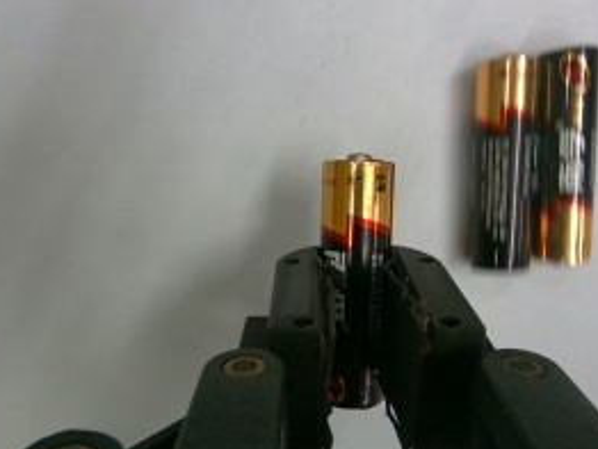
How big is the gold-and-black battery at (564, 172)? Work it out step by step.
Real size ≈ 5.0 cm
Endpoints: (561, 262), (570, 48)
Size in the image = √((570 − 561)² + (262 − 48)²) = 214 px
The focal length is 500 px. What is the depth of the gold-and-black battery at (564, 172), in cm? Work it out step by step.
Depth = focal length × real size ÷ size in the image = 500 × 5.0 ÷ 214 = 11.7 cm
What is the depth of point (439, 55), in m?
0.120
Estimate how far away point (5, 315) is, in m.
0.123
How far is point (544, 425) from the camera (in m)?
0.058
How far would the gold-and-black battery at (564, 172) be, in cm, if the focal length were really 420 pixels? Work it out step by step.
Depth = focal length × real size ÷ size in the image = 420 × 5.0 ÷ 214 = 9.8 cm
